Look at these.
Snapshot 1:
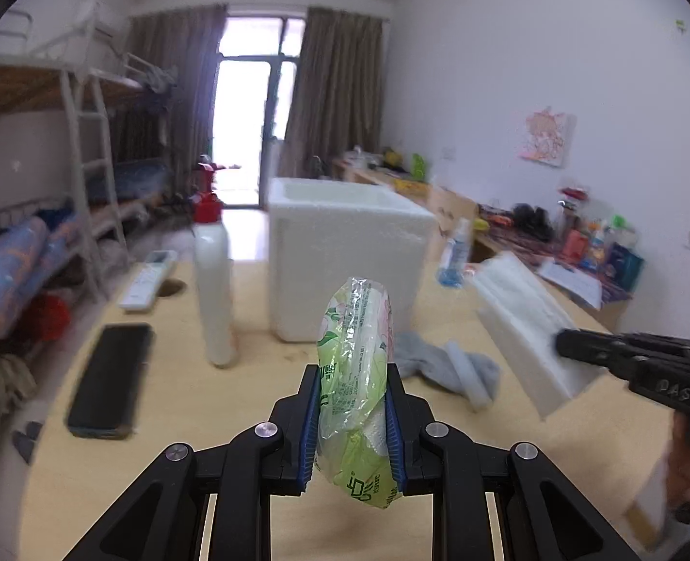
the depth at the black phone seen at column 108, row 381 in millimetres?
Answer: 218 millimetres.
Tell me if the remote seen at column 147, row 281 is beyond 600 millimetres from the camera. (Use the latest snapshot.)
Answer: No.
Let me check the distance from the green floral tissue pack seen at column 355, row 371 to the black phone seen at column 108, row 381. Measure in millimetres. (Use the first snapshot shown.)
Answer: 278 millimetres.
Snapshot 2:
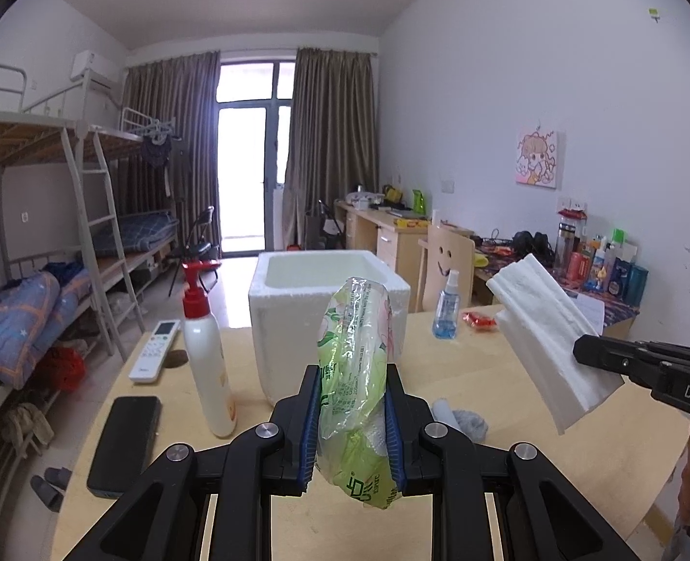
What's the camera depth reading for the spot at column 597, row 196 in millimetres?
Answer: 916 millimetres.
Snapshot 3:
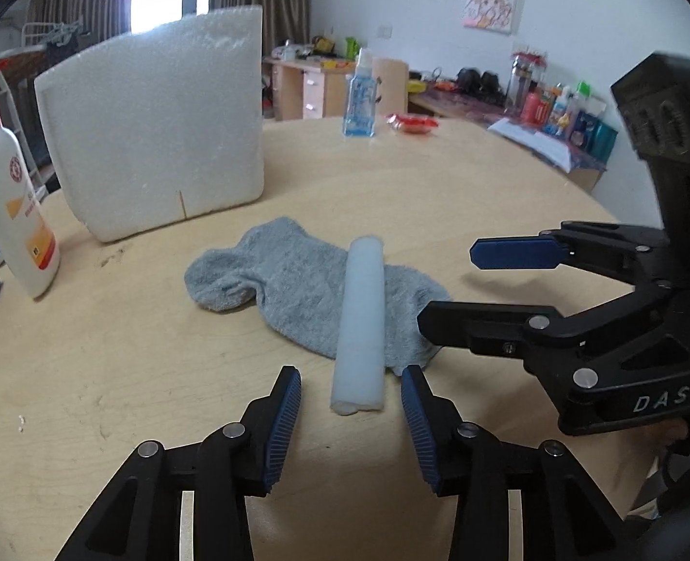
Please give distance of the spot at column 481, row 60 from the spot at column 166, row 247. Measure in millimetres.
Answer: 1507 millimetres.
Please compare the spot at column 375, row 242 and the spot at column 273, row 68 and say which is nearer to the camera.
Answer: The spot at column 375, row 242.
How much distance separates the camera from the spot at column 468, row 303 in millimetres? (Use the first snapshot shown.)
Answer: 491 millimetres.
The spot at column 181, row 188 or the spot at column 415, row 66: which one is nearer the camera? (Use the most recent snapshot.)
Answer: The spot at column 181, row 188.
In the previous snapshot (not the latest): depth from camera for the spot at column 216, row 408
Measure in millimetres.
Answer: 281 millimetres.
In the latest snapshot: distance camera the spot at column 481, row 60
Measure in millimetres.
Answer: 1010 millimetres.
